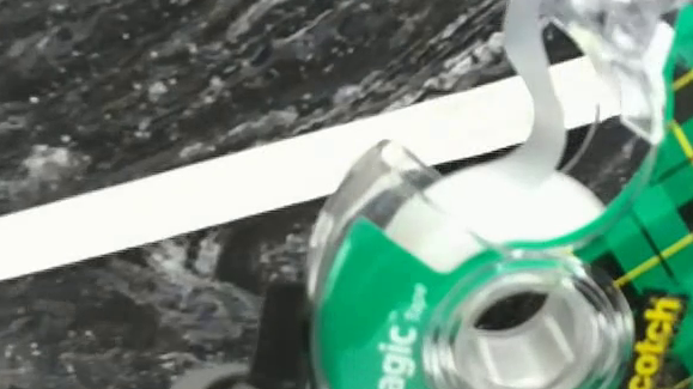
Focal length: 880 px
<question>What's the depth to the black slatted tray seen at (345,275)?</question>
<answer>I can't spot any black slatted tray.</answer>
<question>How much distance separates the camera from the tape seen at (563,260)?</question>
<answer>15.2 centimetres</answer>
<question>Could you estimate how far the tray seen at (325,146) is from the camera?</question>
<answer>The camera can't see the tray from here.</answer>
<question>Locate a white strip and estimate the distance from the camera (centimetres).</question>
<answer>(141,213), 25.3 centimetres</answer>
